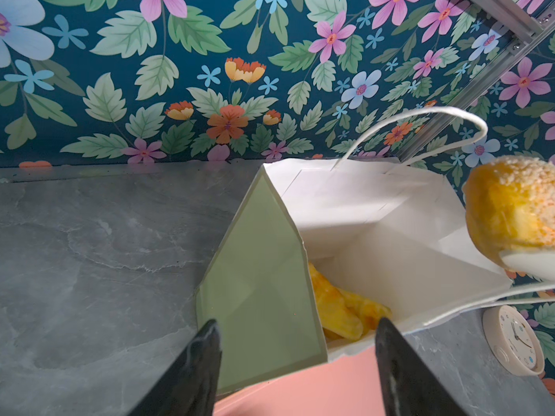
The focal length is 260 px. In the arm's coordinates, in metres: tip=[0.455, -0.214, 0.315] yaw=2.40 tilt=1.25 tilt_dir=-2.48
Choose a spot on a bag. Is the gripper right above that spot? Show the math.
Bag: pixel (371, 218)
Going straight down, the gripper lands at: (178, 409)
Gap right in the image ~ 0.162 m
Gap up in the image ~ 0.170 m
Image right, in the arm's axes = (cos(yaw), sin(yaw)) = (cos(2.40), sin(2.40)) = (-0.737, 0.675)
Image up, in the arm's axes = (-sin(yaw), cos(yaw)) = (-0.675, -0.737)
Move = gap right * image right + gap up * image up = 0.162 * (-0.737, 0.675) + 0.170 * (-0.675, -0.737) = (-0.234, -0.016) m
Target = tip + move = (0.455, -0.214) + (-0.234, -0.016) = (0.221, -0.230) m
Length of the move = sqrt((-0.234)**2 + (-0.016)**2) = 0.235 m
Lined up (within 0.02 m)? 0.235 >= 0.02, so no
